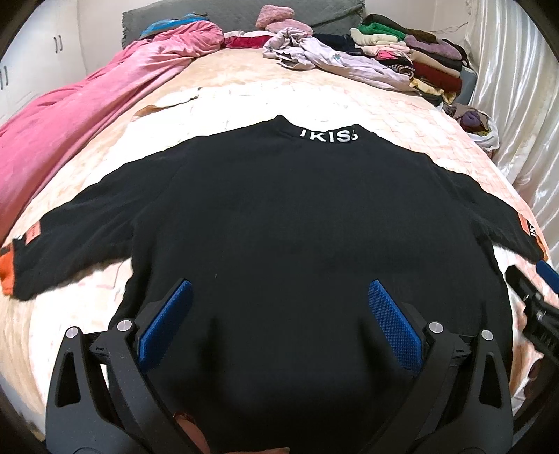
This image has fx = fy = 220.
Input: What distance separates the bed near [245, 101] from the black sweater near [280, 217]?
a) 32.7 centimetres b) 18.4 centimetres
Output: a
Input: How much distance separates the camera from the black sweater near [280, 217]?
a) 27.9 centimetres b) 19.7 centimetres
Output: b
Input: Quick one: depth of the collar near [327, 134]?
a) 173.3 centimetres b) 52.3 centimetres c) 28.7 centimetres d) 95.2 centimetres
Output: c
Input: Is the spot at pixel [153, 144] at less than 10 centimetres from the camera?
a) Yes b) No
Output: b
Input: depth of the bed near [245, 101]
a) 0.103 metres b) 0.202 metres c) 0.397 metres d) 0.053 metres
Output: c
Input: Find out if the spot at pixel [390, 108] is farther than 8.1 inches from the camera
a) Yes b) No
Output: a
